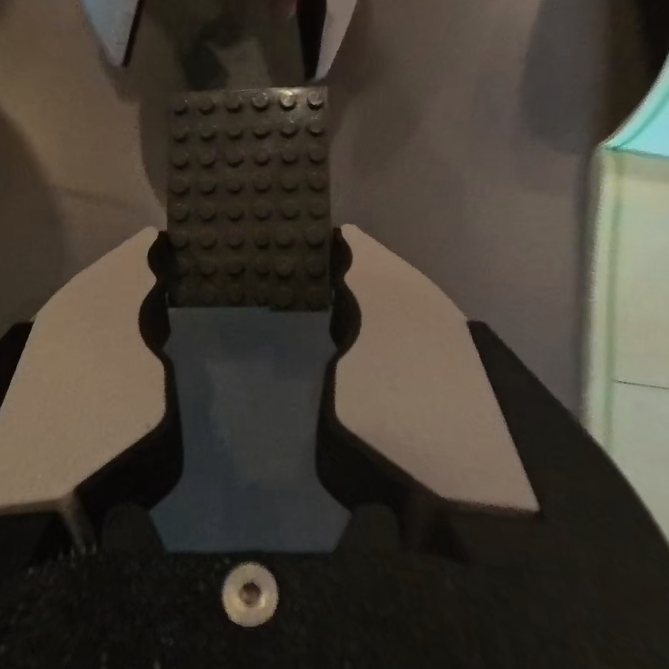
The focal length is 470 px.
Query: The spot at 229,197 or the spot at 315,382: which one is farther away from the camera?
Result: the spot at 315,382
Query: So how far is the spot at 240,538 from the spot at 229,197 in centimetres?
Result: approximately 13.4 cm
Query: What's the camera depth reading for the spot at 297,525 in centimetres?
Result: approximately 19.9 cm
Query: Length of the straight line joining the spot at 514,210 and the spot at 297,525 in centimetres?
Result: approximately 16.1 cm
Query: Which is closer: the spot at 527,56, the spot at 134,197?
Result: the spot at 134,197
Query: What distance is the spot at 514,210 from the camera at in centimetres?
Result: approximately 21.9 cm
